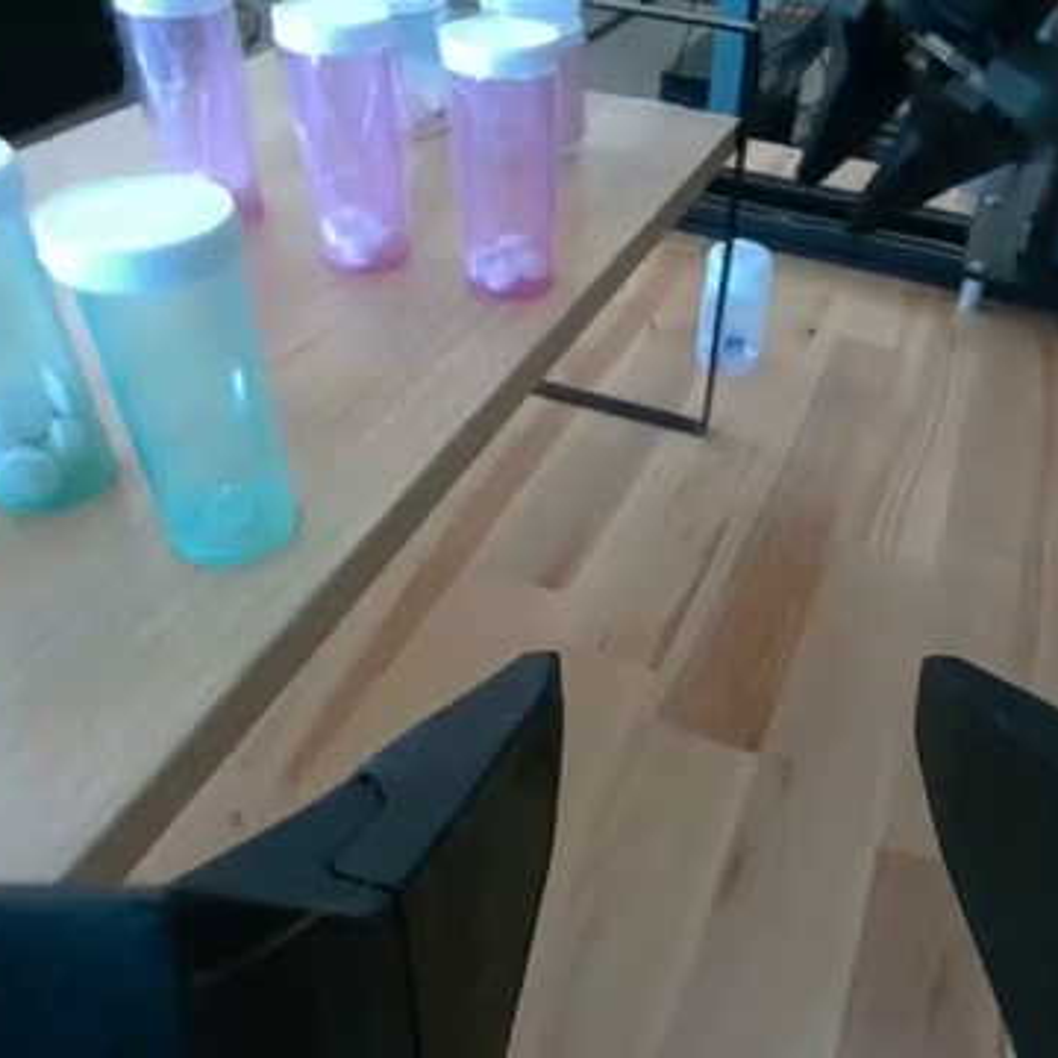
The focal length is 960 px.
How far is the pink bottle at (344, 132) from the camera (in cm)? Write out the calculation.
Real span ≈ 2.5 cm
Opposite edges: (299, 144), (399, 119)
Apparent span = √((399 - 299)² + (144 - 119)²) = 103 px
Depth = focal length · real span / apparent span = 960 · 2.5 / 103 = 23.3 cm
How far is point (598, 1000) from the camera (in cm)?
25.8
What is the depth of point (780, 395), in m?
0.481
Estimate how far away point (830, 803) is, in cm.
30.7
